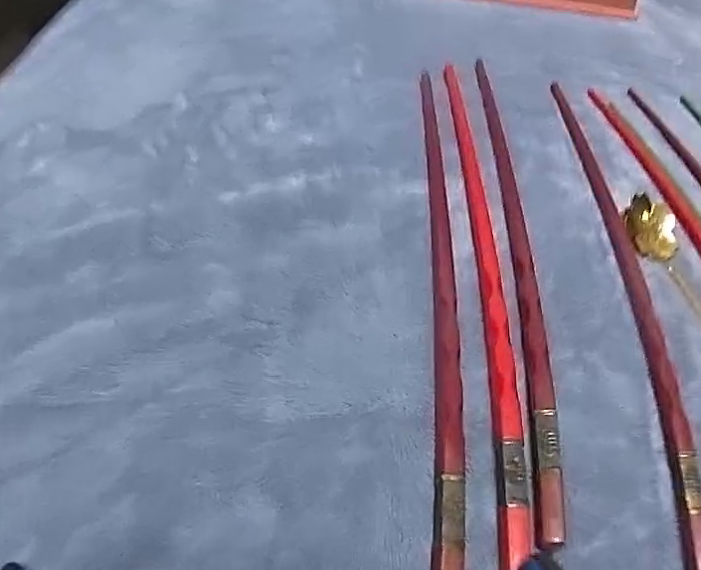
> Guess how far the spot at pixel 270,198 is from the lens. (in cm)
about 22.6 centimetres
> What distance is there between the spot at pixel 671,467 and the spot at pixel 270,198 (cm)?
about 16.5 centimetres
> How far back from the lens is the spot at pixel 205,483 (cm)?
about 15.2 centimetres
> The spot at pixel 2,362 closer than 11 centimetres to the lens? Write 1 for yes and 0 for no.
0
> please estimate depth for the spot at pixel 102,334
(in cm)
about 18.2 centimetres
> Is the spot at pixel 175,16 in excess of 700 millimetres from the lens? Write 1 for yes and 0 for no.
0
